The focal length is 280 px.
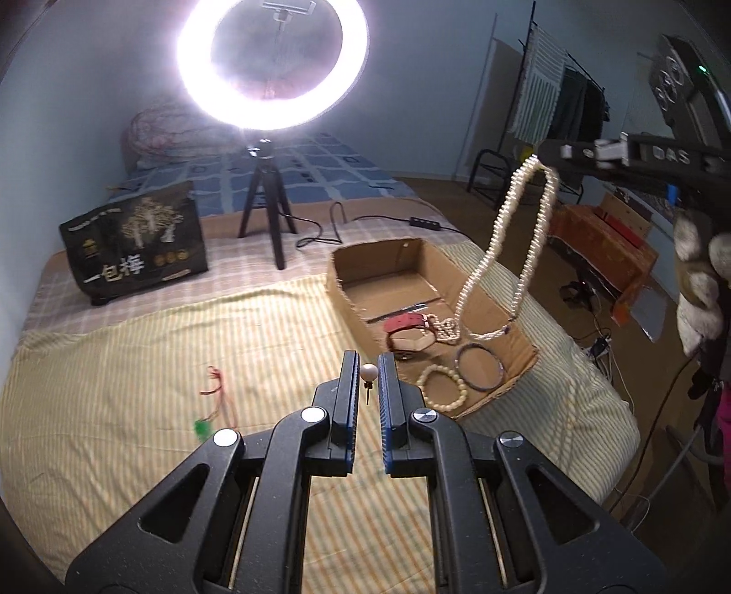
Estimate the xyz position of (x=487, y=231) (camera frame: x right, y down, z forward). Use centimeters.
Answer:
(71.1, -33.0, 152.0)

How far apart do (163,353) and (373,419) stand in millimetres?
260

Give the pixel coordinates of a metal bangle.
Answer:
(481, 372)

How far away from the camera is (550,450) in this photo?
0.805 feet

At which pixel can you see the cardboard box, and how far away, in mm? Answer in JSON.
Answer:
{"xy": [496, 310], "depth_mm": 345}

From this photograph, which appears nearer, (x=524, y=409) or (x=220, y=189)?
(x=524, y=409)

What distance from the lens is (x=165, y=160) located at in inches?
32.06

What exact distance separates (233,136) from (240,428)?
108.2 centimetres

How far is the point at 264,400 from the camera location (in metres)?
0.264

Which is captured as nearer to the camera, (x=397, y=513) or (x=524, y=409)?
(x=397, y=513)

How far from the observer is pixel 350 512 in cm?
19.3

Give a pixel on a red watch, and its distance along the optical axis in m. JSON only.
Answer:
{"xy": [406, 325], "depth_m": 0.301}

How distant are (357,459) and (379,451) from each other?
2.3 centimetres

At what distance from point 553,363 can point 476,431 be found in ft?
0.648

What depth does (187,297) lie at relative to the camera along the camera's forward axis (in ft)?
1.149

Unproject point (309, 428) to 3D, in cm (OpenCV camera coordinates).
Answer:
(-1.6, 4.0, 7.2)

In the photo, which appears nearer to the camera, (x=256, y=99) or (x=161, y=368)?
(x=161, y=368)

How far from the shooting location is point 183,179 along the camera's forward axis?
717mm

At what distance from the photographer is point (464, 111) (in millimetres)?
1773

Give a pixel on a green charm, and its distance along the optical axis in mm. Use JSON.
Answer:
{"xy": [203, 429], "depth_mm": 223}

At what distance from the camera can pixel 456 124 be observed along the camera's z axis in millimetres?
1838

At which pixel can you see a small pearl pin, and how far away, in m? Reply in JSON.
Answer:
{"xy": [368, 375], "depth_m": 0.120}

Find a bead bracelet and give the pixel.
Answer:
(442, 388)
